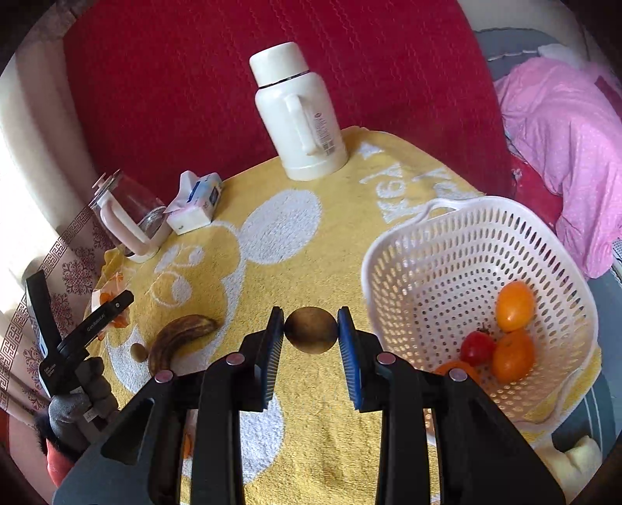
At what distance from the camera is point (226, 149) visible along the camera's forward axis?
74.7cm

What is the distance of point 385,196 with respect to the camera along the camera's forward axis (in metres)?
0.313

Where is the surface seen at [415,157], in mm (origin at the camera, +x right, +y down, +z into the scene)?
(190, -172, 367)

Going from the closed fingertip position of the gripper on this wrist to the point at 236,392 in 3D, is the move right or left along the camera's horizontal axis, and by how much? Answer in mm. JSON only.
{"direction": "left", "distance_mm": 24}

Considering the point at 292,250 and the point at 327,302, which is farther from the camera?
the point at 292,250

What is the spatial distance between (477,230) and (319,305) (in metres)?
0.171

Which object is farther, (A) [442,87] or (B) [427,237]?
(A) [442,87]

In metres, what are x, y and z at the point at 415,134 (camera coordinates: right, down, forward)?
(0.389, -0.433, 0.723)

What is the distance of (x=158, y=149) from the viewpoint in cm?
71.6

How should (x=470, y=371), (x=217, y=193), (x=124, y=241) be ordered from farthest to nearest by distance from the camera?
(x=217, y=193)
(x=124, y=241)
(x=470, y=371)

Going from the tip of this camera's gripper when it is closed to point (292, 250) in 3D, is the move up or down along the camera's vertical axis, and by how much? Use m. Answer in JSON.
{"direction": "up", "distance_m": 0.042}

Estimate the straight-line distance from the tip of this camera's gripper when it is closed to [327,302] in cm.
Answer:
11.0

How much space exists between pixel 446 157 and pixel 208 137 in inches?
34.80

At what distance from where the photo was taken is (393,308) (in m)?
0.186

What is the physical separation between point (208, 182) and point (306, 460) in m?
0.485

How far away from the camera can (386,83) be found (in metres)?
0.641

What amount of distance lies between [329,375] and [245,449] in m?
0.107

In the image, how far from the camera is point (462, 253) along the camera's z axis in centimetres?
18.8

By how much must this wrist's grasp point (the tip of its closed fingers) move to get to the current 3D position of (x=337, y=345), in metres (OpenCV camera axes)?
(0.025, 0.045, 0.074)

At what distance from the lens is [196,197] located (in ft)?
1.364

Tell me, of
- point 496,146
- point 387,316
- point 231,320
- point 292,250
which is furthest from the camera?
point 496,146

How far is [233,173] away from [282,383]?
768mm

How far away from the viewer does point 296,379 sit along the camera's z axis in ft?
0.634

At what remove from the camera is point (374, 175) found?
1.164ft

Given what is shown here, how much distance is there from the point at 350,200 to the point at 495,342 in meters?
0.257

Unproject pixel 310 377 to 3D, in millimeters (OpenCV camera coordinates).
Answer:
(2, 108, 192)
